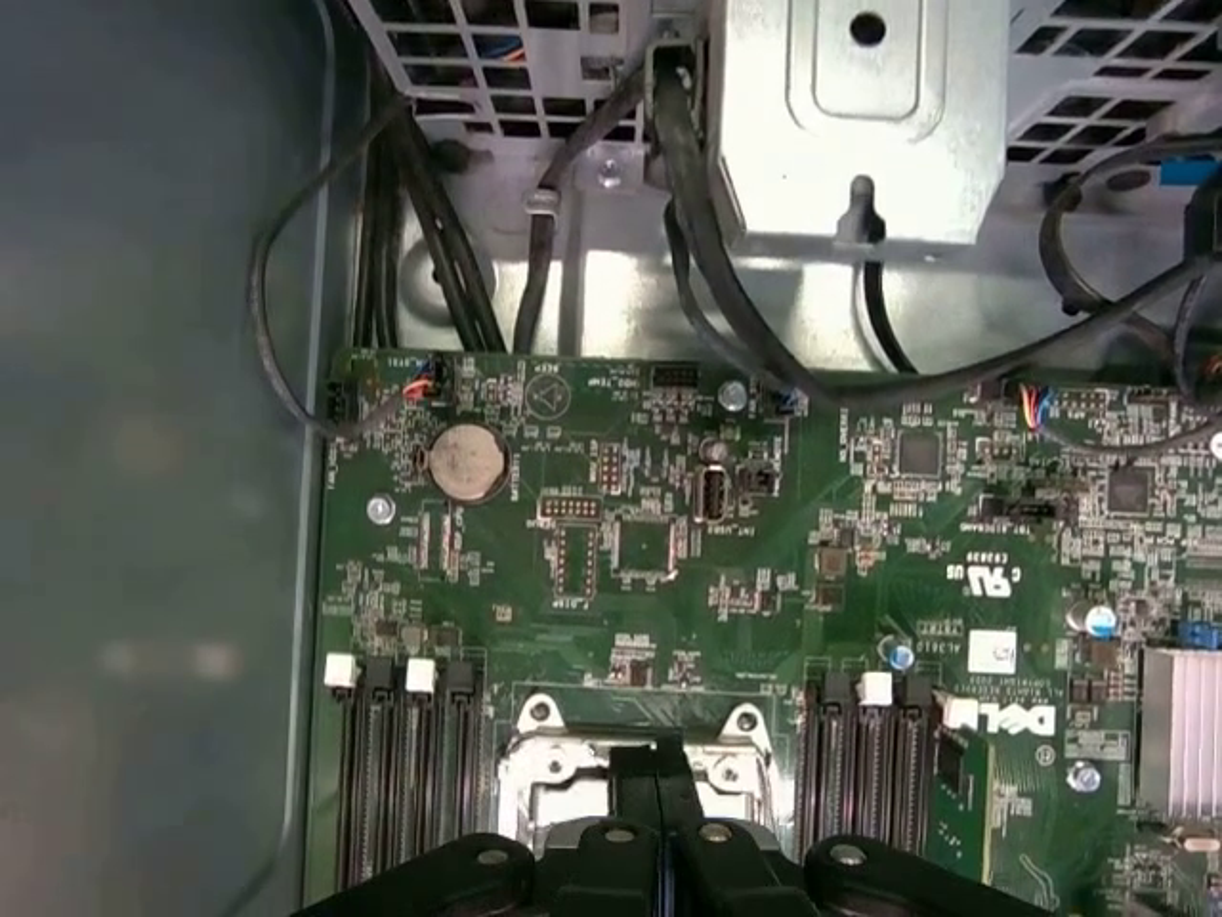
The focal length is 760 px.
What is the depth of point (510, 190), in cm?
22.5
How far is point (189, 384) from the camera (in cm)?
14.4
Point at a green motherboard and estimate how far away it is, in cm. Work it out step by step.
Position in the image: (892, 616)
Edges: (318, 624), (1210, 640)
Size in the image = √((1210 − 318)² + (640 − 624)²) = 892 px
True size ≈ 23.8 cm
Depth = focal length × true size / size in the image = 760 × 23.8 / 892 = 20.3 cm
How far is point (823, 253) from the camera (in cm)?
13.3
